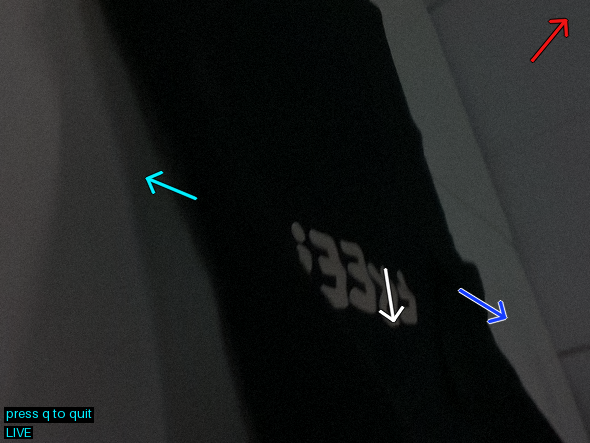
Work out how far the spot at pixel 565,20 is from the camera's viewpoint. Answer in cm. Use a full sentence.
The distance from the camera to the spot at pixel 565,20 comes out to 102.8 cm.

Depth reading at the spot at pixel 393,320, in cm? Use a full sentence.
The z-distance from the camera to the spot at pixel 393,320 is 42.8 cm.

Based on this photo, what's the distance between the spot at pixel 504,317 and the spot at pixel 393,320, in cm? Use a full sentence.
The spot at pixel 504,317 and the spot at pixel 393,320 are 36.5 cm apart.

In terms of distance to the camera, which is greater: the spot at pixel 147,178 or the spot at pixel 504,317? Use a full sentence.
Depth comparison of the spot at pixel 147,178 and the spot at pixel 504,317: the farther is the spot at pixel 504,317.

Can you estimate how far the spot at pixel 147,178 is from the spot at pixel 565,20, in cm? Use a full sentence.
The segment joining the spot at pixel 565,20 and the spot at pixel 147,178 has a length of 101.2 cm.

